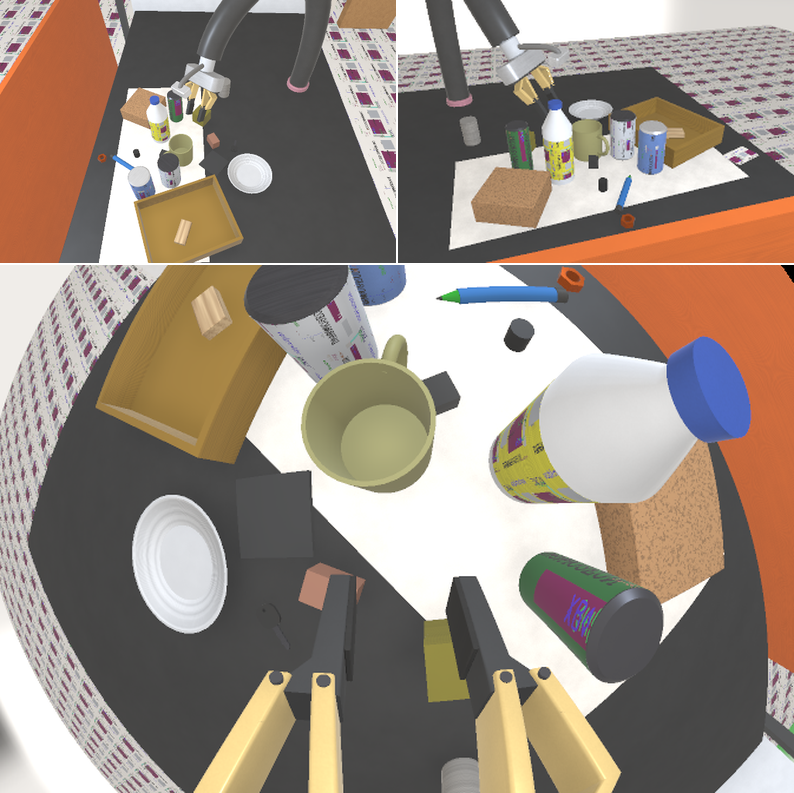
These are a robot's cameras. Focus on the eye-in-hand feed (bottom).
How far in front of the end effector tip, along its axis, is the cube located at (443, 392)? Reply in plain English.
5.5 in ahead.

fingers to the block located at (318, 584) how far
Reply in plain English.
The block located at (318, 584) is 4.6 in away.

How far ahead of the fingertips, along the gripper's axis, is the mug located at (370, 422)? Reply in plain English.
It's 6.3 in.

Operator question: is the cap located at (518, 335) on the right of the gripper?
Yes

